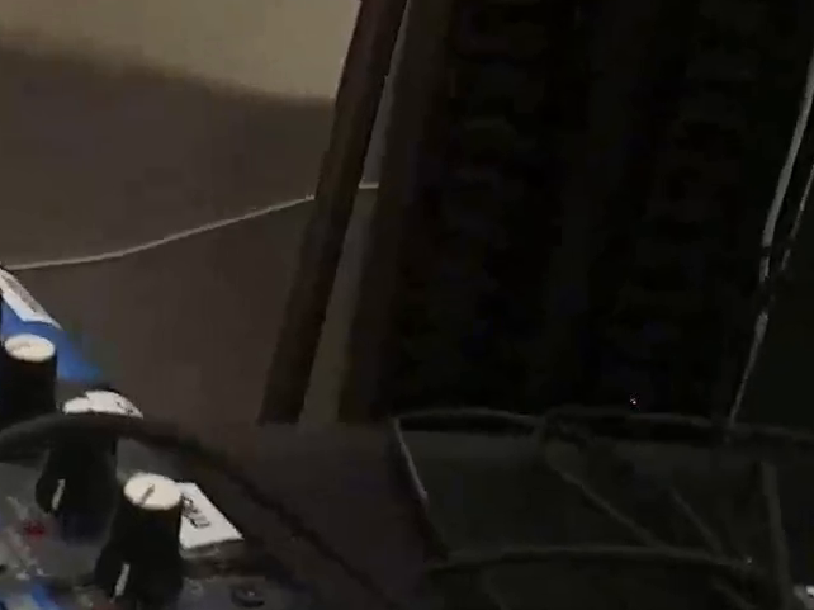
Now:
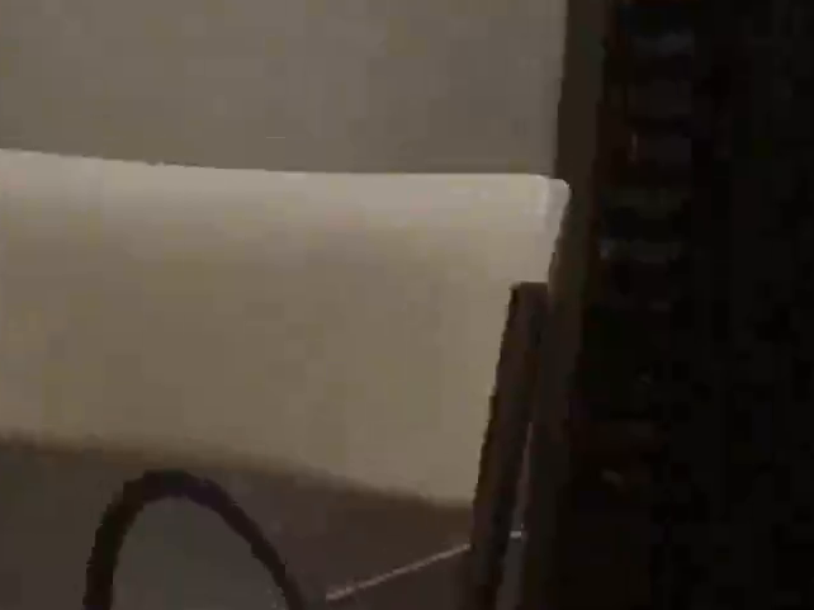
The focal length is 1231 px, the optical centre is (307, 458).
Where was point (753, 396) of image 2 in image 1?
[629, 53]
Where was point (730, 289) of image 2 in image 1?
out of view
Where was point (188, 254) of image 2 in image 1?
out of view
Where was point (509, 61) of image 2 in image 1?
out of view
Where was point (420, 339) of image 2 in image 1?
out of view
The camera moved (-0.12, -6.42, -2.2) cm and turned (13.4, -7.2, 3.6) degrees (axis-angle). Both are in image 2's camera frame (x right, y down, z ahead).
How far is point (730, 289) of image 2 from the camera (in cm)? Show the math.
Match in image 1: out of view, so can't triangulate
Estimated depth: about 101.4 cm
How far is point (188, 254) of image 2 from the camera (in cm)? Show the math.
Match in image 1: out of view, so can't triangulate
Estimated depth: about 83.5 cm
